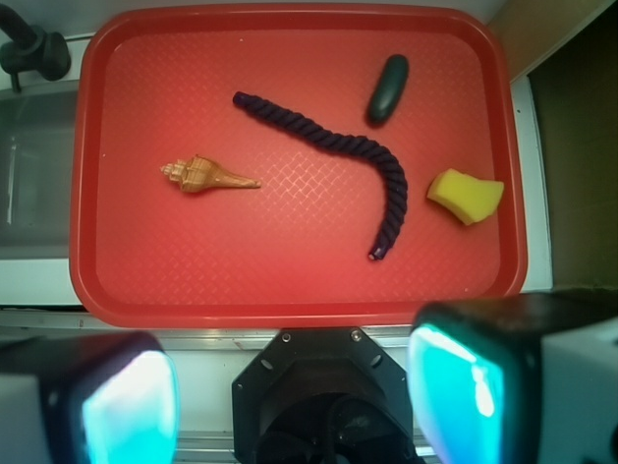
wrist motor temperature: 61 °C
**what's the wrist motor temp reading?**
61 °C

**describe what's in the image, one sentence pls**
An overhead view shows a spiral shell, a dark twisted rope-like piece, a dark smooth oblong object and a yellow chunk spread out, with gripper fingers at the bottom edge.

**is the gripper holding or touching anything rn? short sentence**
No, the gripper is open with nothing between its fingers.

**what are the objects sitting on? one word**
Tray

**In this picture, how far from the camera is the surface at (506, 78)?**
307mm

